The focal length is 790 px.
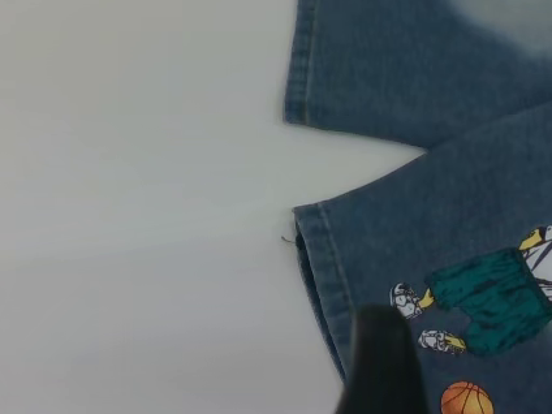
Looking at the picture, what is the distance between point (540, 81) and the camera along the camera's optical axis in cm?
57.5

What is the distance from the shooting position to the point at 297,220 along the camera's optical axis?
504mm

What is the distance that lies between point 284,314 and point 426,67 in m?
0.23

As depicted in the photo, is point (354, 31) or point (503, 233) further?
point (354, 31)

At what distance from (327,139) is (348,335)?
0.15 m

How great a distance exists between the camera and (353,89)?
22.49 inches

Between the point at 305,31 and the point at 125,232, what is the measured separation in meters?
0.22

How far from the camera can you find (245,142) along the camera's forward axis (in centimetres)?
54.9

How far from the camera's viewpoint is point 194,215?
1.688 ft

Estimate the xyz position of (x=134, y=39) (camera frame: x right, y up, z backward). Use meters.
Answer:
(-0.108, 0.128, -0.608)

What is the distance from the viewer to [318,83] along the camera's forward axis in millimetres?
576

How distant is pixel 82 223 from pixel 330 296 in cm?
16.6

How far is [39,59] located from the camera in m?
0.60

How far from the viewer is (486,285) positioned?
476 millimetres

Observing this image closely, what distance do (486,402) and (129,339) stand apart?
20.3cm

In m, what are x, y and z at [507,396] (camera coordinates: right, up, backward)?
(0.125, -0.103, -0.438)

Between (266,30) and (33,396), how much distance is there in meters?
0.32

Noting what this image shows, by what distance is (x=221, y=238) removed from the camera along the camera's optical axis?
50.4 cm

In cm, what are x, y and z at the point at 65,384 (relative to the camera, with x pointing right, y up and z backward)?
(-11.7, -9.9, -45.0)

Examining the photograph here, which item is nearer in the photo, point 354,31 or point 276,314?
point 276,314

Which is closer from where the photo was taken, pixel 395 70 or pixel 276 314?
pixel 276 314
